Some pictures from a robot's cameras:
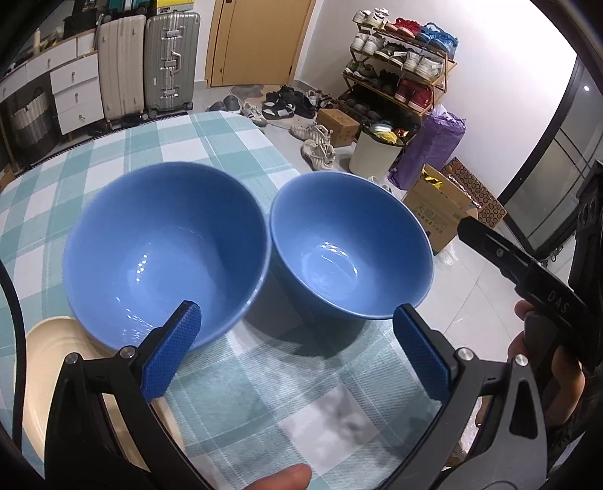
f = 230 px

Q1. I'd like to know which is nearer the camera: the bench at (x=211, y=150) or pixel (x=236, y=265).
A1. Pixel (x=236, y=265)

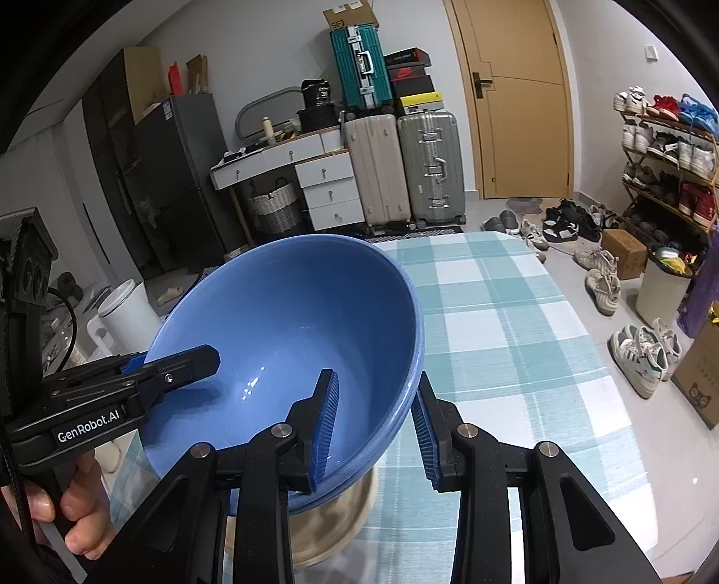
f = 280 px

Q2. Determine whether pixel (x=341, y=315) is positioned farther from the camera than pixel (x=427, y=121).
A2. No

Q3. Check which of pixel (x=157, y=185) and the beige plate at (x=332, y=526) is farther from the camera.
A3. Pixel (x=157, y=185)

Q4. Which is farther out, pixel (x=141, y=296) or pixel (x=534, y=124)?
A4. Pixel (x=534, y=124)

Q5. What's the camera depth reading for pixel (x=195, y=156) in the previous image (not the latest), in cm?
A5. 40.5 cm

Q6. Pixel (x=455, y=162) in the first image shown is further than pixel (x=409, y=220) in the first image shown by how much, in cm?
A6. 110.3 cm

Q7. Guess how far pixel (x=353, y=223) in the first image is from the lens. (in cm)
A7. 32.0 cm

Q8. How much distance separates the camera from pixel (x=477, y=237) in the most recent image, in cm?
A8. 61.1 cm

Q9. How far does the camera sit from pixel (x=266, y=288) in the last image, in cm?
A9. 21.4 cm

